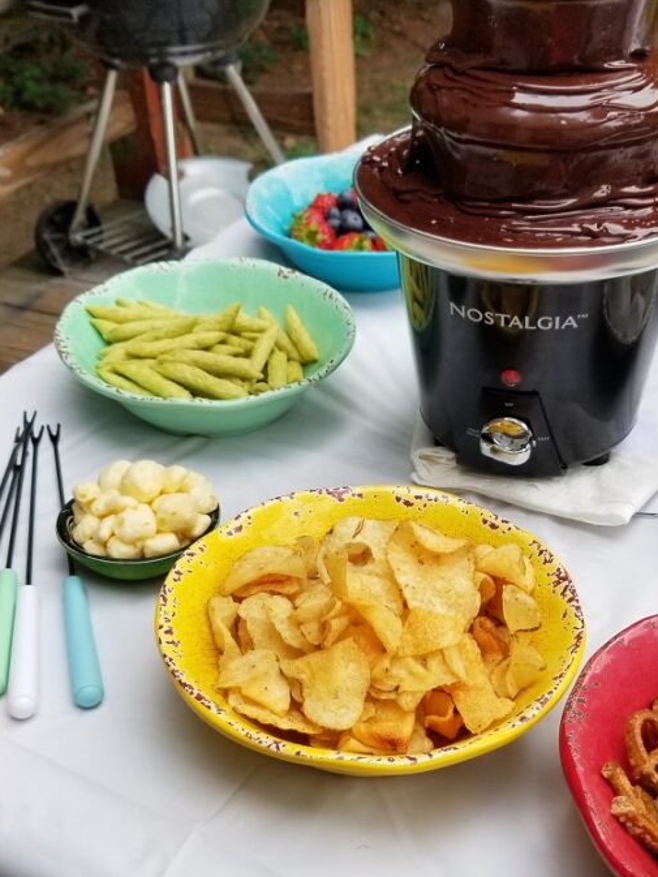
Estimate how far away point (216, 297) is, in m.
0.638
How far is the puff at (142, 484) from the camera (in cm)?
54.0
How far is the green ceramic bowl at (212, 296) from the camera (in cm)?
66.5
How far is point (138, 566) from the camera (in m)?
0.546
